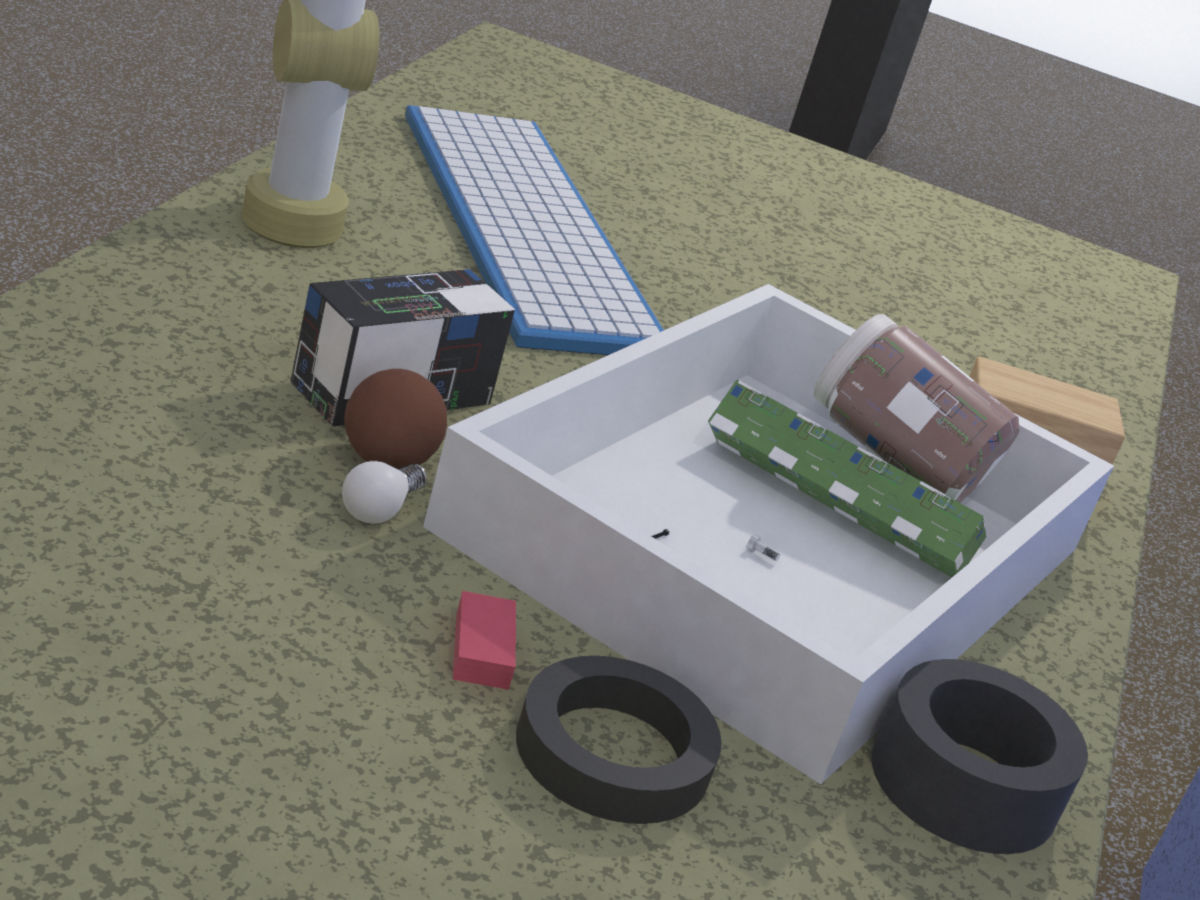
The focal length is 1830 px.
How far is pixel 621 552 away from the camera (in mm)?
1070

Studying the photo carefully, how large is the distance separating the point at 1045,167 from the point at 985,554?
3551 mm

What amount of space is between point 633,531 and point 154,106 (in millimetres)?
2616

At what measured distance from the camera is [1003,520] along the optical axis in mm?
1352

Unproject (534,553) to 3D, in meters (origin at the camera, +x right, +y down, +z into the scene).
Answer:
(-0.040, 0.063, 1.109)

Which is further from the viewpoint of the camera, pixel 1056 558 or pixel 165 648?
pixel 1056 558

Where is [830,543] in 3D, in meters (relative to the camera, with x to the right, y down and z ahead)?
(0.159, 0.064, 1.260)

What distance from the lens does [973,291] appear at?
1729 millimetres

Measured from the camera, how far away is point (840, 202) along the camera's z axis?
6.039 feet

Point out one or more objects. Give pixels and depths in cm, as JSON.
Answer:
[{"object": "box", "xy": [848, 479], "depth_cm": 126.5}]

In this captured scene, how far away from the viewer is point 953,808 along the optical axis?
3.323ft

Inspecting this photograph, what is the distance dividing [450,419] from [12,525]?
33.2 cm

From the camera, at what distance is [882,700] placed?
41.83 inches

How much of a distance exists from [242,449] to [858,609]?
413mm

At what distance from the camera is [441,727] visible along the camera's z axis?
0.995m

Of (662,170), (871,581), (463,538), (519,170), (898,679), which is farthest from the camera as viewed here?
(662,170)

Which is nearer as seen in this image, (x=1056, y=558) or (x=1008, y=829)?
(x=1008, y=829)

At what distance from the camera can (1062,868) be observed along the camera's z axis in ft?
3.373
